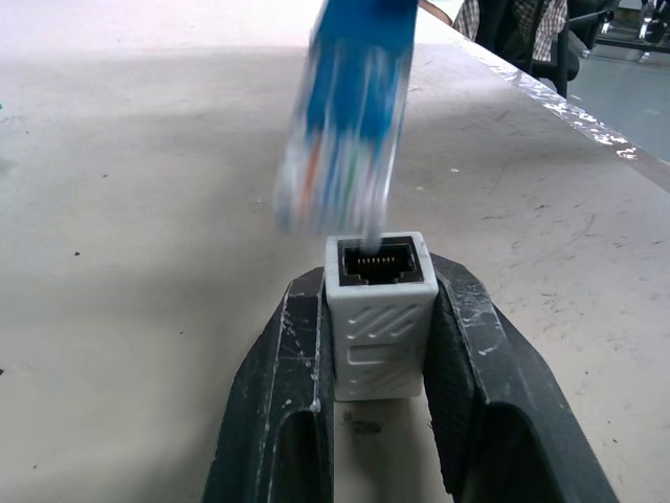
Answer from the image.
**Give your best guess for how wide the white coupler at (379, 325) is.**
0.019 m

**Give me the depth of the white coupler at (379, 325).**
0.078 m

